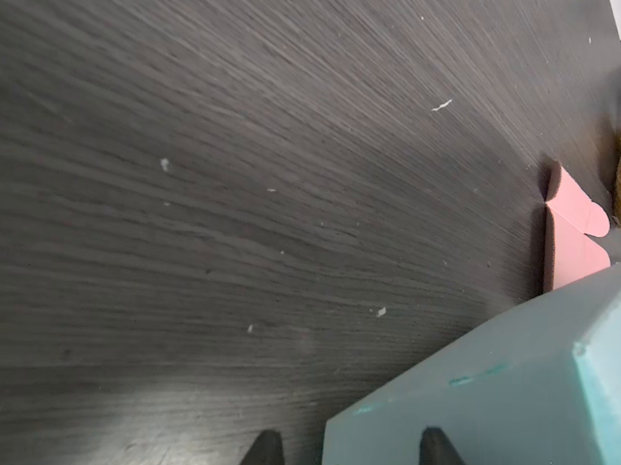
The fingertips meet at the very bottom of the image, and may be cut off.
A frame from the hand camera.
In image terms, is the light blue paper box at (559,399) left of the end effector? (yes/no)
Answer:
No.
